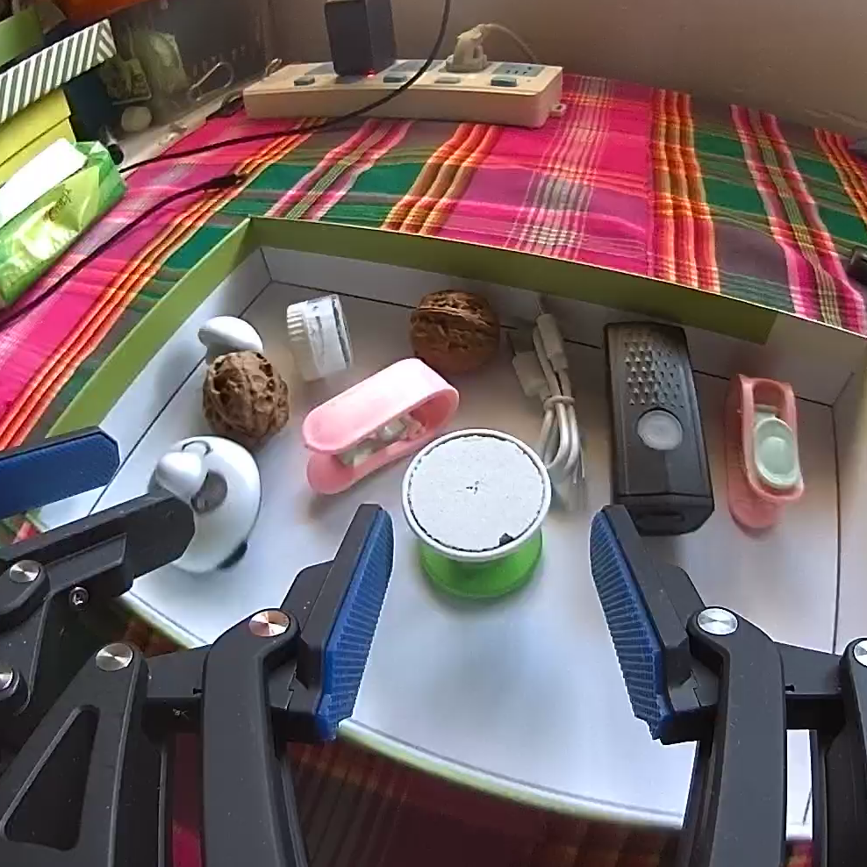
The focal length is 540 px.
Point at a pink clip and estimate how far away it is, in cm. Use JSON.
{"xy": [376, 430], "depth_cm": 14.3}
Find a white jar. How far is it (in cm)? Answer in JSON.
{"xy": [317, 335], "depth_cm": 16.6}
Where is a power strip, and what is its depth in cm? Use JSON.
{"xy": [490, 99], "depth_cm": 32.4}
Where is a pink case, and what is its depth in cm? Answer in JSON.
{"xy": [763, 449], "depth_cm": 13.5}
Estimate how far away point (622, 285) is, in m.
0.167
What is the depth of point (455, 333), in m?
0.170
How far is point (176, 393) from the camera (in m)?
0.180
